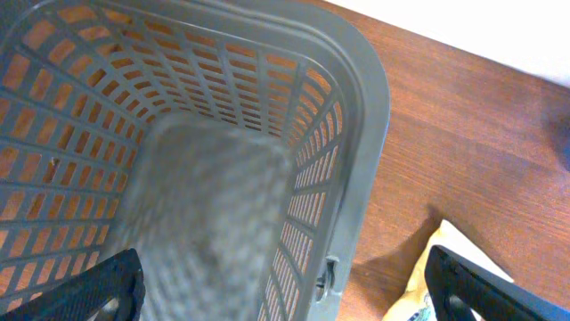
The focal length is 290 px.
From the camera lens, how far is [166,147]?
0.434 metres

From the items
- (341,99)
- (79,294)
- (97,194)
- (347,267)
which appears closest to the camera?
(79,294)

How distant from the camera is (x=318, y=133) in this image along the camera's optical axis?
26.6 centimetres

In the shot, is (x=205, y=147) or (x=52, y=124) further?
(x=205, y=147)

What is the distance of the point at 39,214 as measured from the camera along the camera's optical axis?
0.287 m

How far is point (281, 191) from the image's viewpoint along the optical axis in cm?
42.4

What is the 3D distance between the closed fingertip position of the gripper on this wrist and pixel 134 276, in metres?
0.048

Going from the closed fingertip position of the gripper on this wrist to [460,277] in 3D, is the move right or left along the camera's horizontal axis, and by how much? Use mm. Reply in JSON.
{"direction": "right", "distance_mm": 48}

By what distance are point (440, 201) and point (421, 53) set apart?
0.830 ft

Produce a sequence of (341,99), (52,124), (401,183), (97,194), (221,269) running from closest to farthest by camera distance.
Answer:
(341,99) → (52,124) → (97,194) → (221,269) → (401,183)

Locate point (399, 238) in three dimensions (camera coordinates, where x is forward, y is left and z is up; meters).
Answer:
(0.447, -0.176, -0.119)

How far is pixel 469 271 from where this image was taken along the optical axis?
77 mm

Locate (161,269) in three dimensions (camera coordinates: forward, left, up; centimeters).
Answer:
(40.7, 17.6, -15.3)

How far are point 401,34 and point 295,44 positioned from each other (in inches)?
15.29

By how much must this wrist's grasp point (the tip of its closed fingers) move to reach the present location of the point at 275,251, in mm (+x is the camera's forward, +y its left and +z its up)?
(315, 14, -93)

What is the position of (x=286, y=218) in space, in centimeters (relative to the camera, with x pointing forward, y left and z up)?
(40.7, 0.0, -7.9)

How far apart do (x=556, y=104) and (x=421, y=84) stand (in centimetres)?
23.0

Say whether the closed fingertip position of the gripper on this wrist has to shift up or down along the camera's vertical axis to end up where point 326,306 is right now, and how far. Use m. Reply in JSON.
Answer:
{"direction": "down", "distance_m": 0.050}

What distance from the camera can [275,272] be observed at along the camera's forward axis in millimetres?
370

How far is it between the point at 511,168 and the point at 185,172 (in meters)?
0.518

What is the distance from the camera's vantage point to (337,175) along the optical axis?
0.592ft

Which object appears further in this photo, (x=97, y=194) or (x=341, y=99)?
(x=97, y=194)

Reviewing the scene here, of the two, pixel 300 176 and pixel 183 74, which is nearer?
pixel 183 74

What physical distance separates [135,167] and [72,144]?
0.119 metres

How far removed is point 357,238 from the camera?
0.168 m

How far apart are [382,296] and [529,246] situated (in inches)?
9.68

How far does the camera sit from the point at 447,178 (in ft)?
1.520
